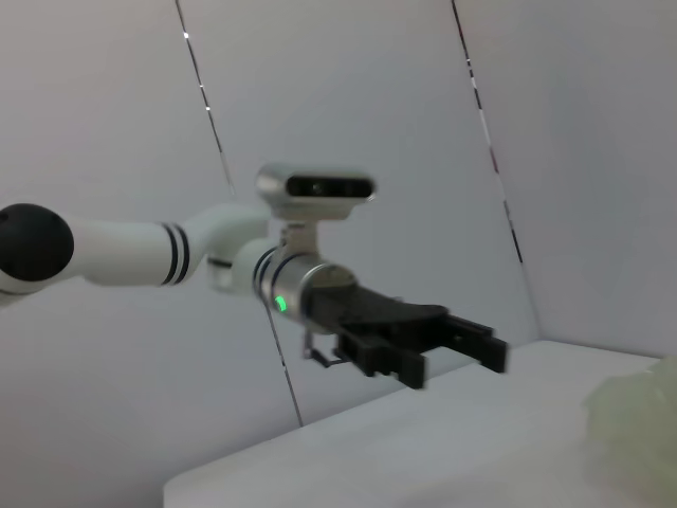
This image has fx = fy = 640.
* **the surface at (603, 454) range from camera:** 22.7 in
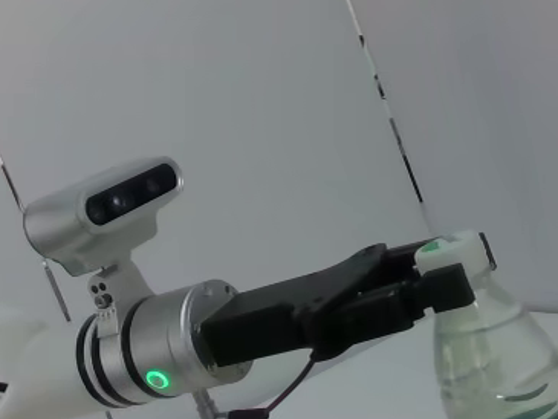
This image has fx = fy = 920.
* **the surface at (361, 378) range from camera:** 36.6 in
